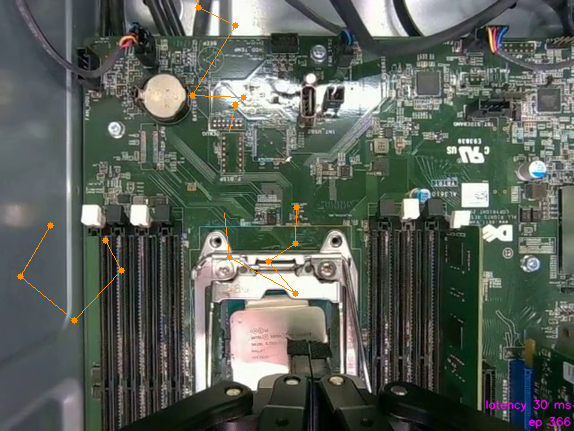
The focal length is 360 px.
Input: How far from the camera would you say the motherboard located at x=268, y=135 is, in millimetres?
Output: 170 mm
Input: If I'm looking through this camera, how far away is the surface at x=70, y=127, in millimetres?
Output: 162 mm
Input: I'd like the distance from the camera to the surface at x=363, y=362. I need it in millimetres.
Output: 169 mm
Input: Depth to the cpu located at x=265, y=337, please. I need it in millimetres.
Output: 162 mm
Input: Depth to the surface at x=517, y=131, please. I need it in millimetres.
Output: 171 mm
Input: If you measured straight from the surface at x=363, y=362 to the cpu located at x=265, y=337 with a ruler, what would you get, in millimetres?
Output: 49 mm
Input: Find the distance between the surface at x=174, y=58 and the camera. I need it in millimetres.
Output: 169 mm
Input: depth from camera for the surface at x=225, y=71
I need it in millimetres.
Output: 169 mm
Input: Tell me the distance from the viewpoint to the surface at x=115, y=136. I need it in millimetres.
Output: 168 mm
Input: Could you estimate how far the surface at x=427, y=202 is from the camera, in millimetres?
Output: 154 mm
